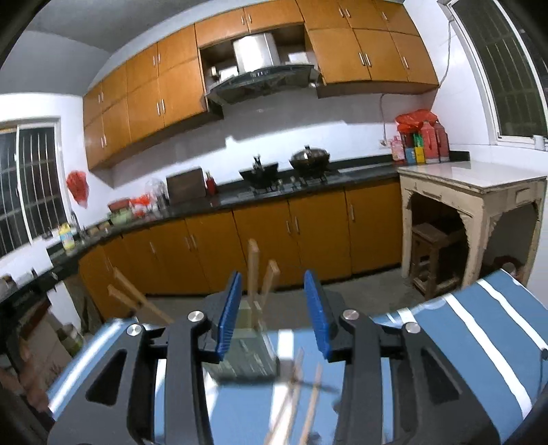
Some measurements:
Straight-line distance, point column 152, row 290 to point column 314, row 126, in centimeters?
My estimate is 214.3cm.

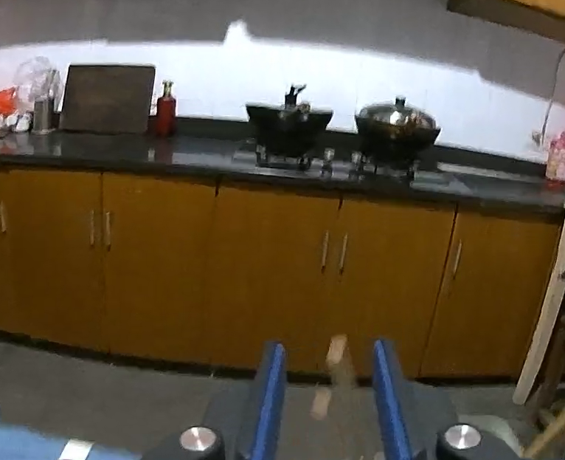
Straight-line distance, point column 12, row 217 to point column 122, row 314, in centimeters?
My estimate is 52.7cm.

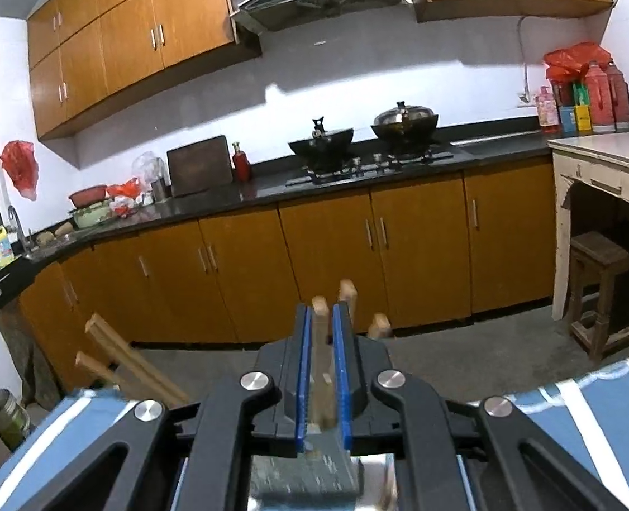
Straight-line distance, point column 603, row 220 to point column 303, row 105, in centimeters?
My estimate is 162.2cm.

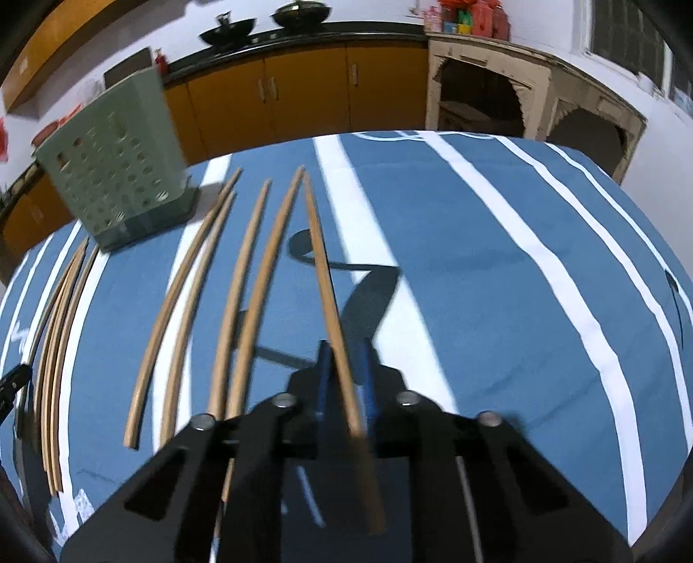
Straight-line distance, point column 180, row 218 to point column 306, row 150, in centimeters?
My estimate is 15.4cm.

